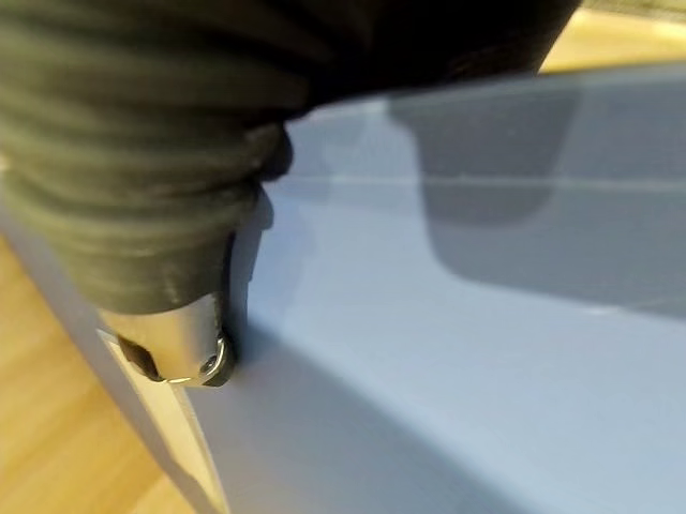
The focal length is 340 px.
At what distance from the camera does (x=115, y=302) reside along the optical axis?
74mm

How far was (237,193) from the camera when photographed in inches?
2.69

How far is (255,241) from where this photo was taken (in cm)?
8.1

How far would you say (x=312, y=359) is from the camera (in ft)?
0.25

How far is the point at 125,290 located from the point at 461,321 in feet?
0.22

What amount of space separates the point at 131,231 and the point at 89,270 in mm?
17

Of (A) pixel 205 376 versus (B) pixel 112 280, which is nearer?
(B) pixel 112 280

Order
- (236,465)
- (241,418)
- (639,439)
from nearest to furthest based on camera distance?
1. (639,439)
2. (241,418)
3. (236,465)

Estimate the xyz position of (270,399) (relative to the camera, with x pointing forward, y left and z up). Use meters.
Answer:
(0.099, 0.016, -0.037)

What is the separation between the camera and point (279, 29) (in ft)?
0.14

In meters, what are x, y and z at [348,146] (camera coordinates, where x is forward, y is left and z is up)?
(0.050, -0.003, 0.019)

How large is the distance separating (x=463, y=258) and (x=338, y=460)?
0.07 metres

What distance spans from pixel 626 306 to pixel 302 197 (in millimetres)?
48

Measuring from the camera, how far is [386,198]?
0.05 metres

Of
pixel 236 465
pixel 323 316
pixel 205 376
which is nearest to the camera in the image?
pixel 323 316

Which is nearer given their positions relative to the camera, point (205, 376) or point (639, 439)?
point (639, 439)

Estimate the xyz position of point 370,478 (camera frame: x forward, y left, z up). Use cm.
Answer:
(8.9, -1.2, -5.4)

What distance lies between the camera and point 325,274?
2.51 inches

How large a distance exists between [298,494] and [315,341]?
0.285ft

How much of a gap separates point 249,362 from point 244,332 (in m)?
0.01

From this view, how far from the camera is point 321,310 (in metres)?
0.07

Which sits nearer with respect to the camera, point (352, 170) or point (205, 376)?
point (352, 170)

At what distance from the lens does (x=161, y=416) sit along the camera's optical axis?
6.20 inches
